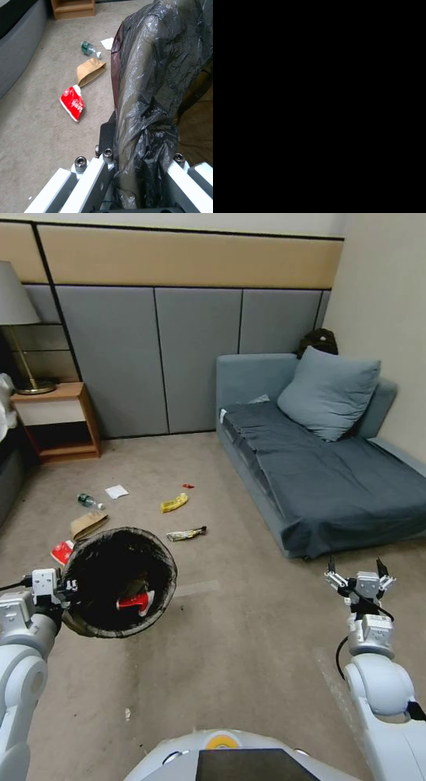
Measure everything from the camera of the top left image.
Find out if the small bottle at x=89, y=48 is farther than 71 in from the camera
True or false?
False
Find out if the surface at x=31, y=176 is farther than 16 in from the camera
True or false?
True
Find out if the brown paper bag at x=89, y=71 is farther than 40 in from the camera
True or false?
False
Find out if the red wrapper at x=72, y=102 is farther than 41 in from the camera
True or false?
False
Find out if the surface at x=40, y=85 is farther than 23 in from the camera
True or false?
True
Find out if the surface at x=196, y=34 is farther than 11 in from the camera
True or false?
False
